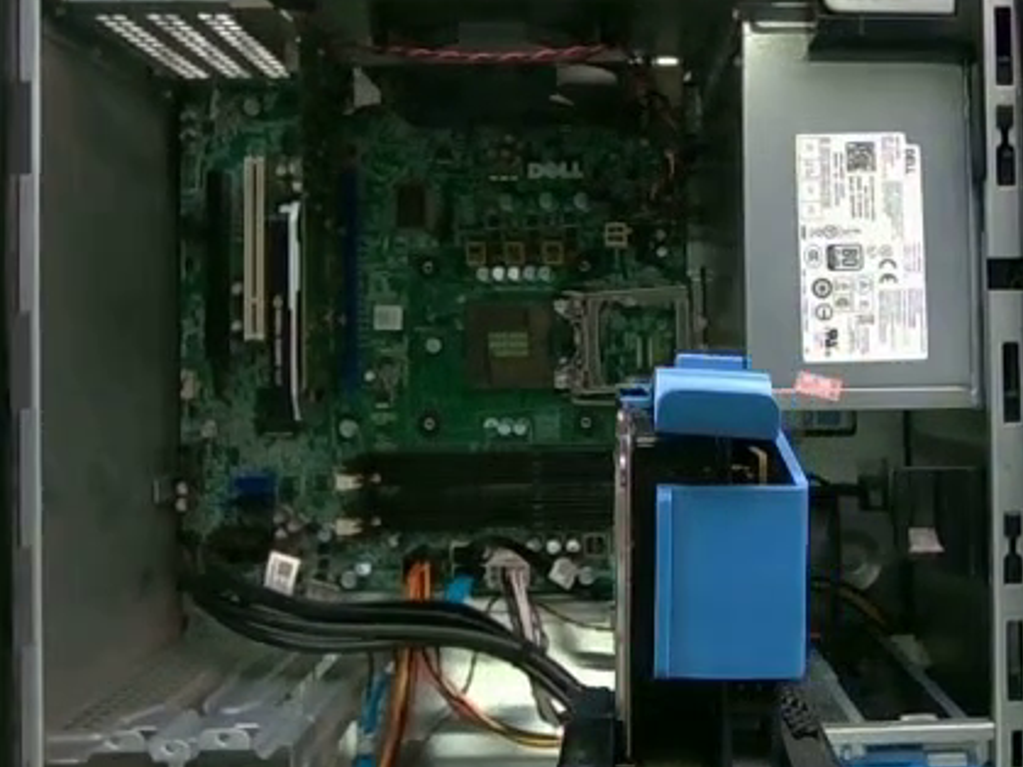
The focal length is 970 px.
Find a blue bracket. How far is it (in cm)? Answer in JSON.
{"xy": [728, 538], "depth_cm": 12.6}
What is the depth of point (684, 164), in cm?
46.8
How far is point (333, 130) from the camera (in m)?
0.429
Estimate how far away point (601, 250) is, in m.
0.464
